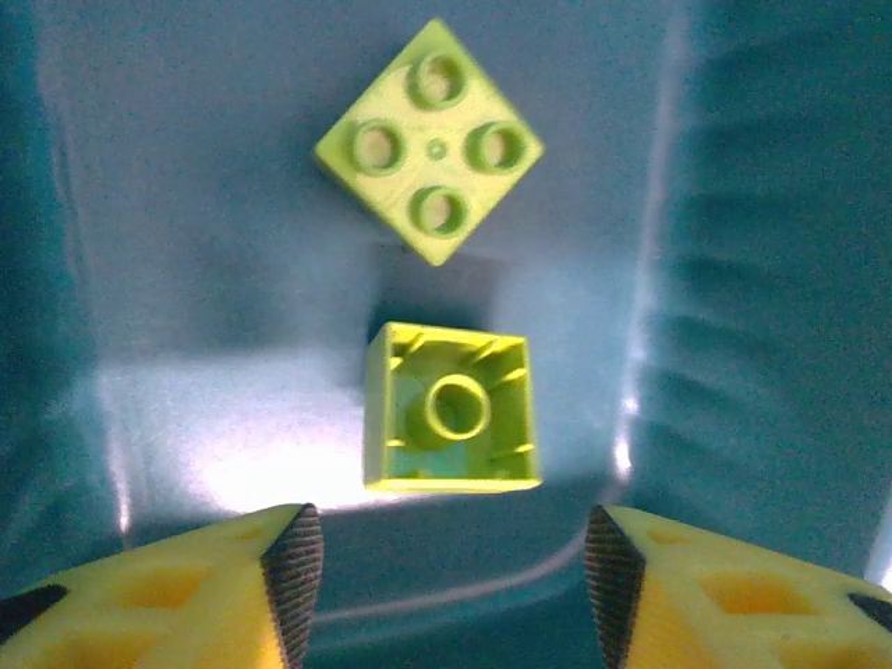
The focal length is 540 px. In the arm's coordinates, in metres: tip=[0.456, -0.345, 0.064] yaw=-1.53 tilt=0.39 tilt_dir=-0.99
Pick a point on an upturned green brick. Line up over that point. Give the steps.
Upturned green brick: pixel (450, 406)
Going straight down, the gripper lands at: (417, 469)
Gap right in the picture ≈ 0.009 m
Gap up in the picture ≈ 0.011 m
Picture right, in the arm's axes = (cos(yaw), sin(yaw)) = (cos(-1.53), sin(-1.53)) = (0.041, -0.999)
Picture up, in the arm's axes = (-sin(yaw), cos(yaw)) = (0.999, 0.041)
Move = gap right · picture right + gap up · picture up = 0.009 · (0.041, -0.999) + 0.011 · (0.999, 0.041) = (0.011, -0.009) m
New position = tip + move = (0.456, -0.345) + (0.011, -0.009) = (0.467, -0.354) m
Distance to move = √(0.011² + (-0.009)²) = 0.014 m
Lined up before moving (within 0.02 m)? 0.014 < 0.02, so yes
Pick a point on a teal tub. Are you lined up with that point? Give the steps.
Teal tub: pixel (167, 279)
Going straight down, the gripper lands at: (417, 469)
Gap right in the picture ≈ -0.046 m
Gap up in the picture ≈ 0.040 m
Picture right, in the arm's axes = (cos(yaw), sin(yaw)) = (cos(-1.53), sin(-1.53)) = (0.041, -0.999)
Picture up, in the arm's axes = (-sin(yaw), cos(yaw)) = (0.999, 0.041)
Move = gap right · picture right + gap up · picture up = -0.046 · (0.041, -0.999) + 0.040 · (0.999, 0.041) = (0.038, 0.048) m
New position = tip + move = (0.456, -0.345) + (0.038, 0.048) = (0.494, -0.297) m
Distance to move = √(0.038² + 0.048²) = 0.061 m
Lined up (within 0.02 m)? 0.061 ≥ 0.02, so no
